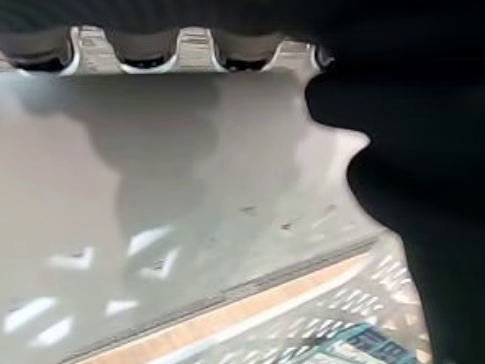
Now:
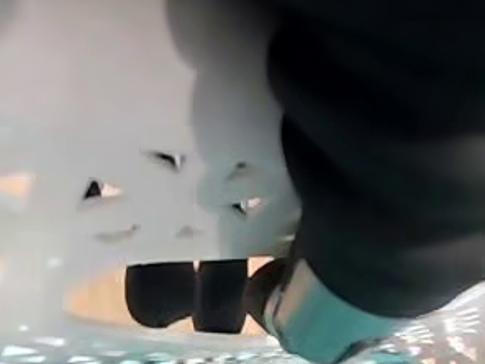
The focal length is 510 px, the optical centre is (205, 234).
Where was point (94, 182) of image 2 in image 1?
moved
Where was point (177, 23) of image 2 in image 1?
moved
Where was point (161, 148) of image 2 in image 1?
moved
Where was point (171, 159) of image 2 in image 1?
moved
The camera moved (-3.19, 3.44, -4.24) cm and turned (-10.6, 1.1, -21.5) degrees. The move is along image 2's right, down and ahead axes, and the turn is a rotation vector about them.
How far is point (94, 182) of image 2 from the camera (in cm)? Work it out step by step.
Same point in image 1: it moved, so can't triangulate
Depth ~ 6.9 cm
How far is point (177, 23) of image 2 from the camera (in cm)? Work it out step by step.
Same point in image 1: it moved, so can't triangulate
Depth ~ 5.1 cm
